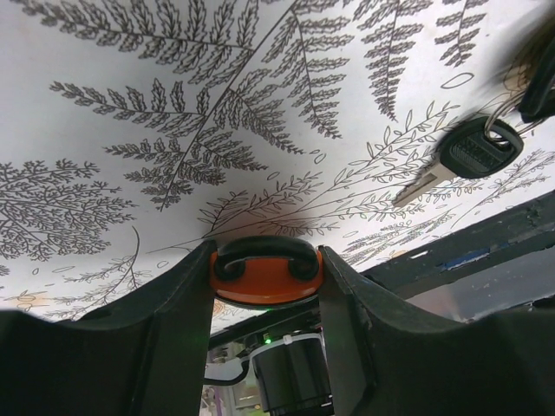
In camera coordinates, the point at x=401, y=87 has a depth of 96 mm.
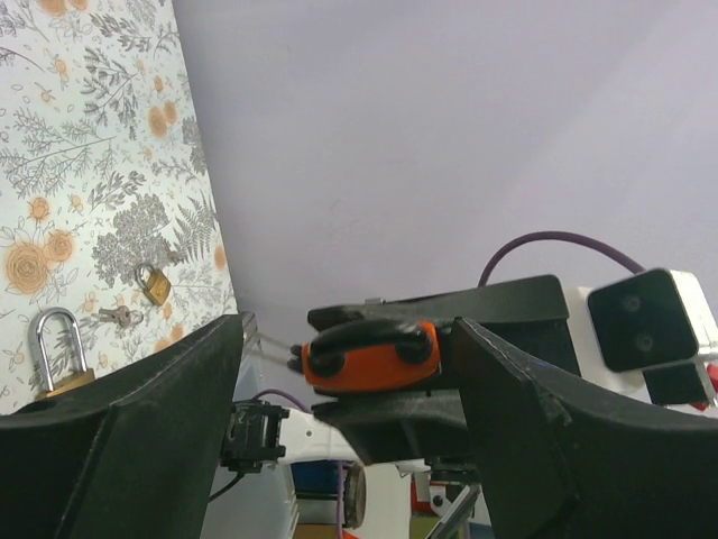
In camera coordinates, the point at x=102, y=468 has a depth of 67 mm.
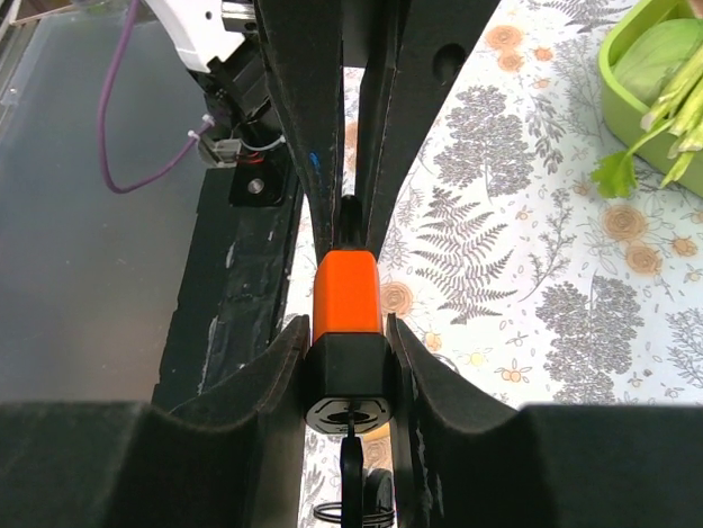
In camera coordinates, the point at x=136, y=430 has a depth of 34 mm.
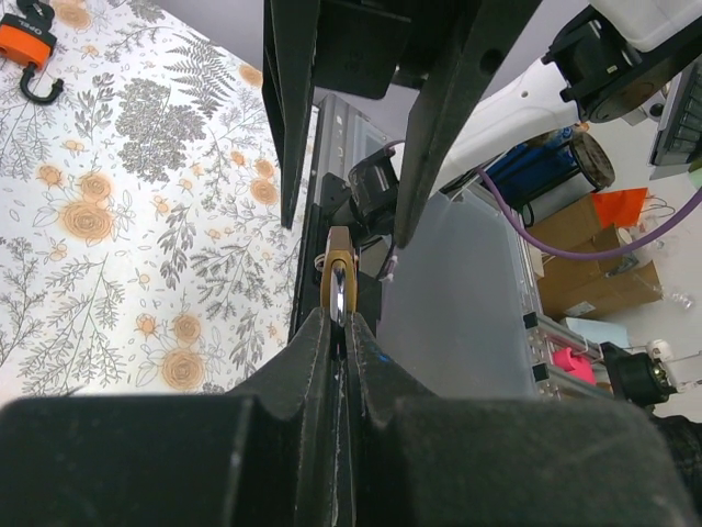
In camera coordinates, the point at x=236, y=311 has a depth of 472 mm.
